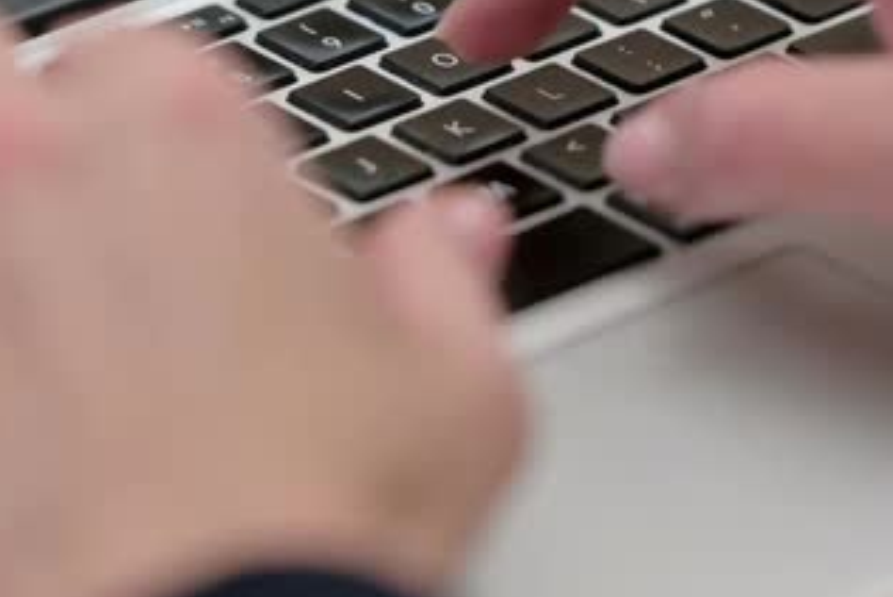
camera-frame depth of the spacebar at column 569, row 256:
64 cm
